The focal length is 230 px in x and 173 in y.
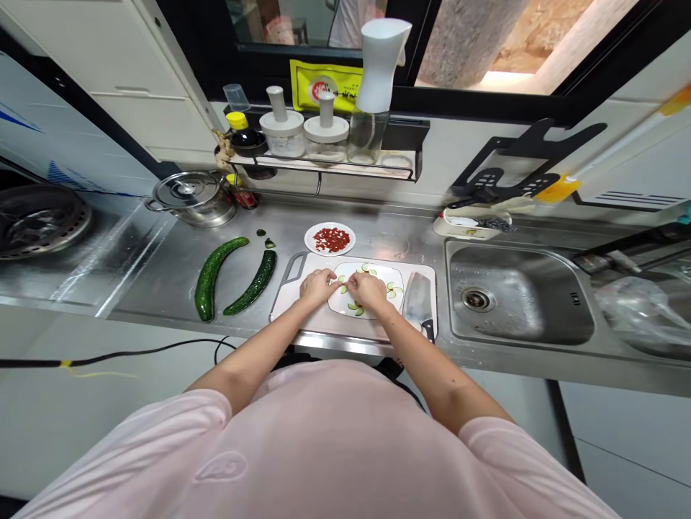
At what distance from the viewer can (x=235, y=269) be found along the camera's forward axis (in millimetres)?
607

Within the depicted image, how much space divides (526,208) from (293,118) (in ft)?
1.942

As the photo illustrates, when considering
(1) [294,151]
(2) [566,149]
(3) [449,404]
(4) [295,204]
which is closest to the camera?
(3) [449,404]

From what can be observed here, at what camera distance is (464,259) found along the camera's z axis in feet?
2.758

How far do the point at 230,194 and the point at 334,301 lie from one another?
0.505 meters

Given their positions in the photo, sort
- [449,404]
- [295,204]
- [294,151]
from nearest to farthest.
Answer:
[449,404] < [294,151] < [295,204]

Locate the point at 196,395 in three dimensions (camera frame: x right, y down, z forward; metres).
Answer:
(-0.171, 0.205, 0.257)

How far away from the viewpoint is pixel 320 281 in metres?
0.512

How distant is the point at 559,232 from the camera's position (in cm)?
80.9

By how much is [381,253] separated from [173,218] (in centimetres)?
65.5

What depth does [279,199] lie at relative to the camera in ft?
2.377

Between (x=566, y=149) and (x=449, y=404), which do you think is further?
(x=566, y=149)

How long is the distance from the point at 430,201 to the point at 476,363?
55.4 centimetres

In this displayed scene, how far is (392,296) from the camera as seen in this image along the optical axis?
1.894 ft

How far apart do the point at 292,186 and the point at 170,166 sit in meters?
0.347

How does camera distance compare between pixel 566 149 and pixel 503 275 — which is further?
pixel 503 275

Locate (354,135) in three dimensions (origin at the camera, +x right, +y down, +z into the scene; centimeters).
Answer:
(1.5, -28.5, 39.1)

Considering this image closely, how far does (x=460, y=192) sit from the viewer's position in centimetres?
56.8

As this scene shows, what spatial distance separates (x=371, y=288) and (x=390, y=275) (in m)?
0.119

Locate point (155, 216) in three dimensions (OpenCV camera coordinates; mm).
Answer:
(-602, -182, 682)

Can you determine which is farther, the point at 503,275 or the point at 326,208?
the point at 503,275

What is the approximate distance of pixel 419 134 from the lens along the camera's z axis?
1.442 ft

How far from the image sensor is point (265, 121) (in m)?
0.376
